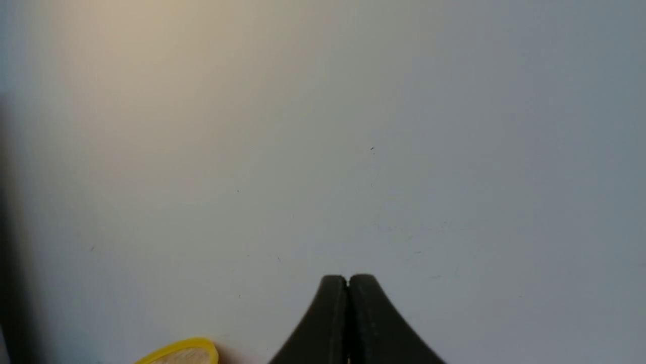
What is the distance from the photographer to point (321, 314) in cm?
9.3

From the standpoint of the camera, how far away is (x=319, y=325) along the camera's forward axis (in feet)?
0.290

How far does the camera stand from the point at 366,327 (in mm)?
88
